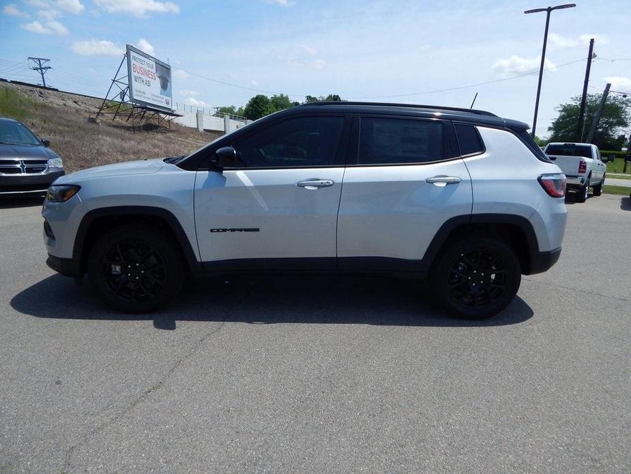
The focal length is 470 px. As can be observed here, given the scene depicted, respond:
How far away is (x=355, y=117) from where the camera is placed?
425 centimetres

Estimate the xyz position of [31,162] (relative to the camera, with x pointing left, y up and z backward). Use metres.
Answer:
(5.94, 1.56, -9.83)

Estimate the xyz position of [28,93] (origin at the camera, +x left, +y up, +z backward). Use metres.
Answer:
(18.07, 9.01, -29.62)

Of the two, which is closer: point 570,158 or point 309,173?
point 309,173

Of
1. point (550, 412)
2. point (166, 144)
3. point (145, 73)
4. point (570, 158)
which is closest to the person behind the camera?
point (550, 412)

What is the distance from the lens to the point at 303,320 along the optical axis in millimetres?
4238

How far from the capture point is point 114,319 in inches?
164

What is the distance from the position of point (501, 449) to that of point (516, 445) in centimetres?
10

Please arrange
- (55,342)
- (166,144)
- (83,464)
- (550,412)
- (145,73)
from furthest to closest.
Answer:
(145,73)
(166,144)
(55,342)
(550,412)
(83,464)

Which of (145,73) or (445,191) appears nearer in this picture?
(445,191)

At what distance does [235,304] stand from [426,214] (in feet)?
6.60

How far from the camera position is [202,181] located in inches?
160

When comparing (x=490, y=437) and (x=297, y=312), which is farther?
(x=297, y=312)

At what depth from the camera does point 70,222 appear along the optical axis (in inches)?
161

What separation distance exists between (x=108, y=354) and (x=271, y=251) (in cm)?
152

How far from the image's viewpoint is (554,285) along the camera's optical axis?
550cm

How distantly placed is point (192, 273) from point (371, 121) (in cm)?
212

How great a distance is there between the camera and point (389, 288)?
17.2 ft

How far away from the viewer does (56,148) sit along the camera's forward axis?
17656 mm

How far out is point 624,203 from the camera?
47.6ft

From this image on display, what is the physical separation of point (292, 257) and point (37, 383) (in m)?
2.11

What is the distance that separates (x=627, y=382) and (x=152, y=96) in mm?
36189

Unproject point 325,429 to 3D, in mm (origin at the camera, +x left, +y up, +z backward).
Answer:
(-55, -1105, -2703)
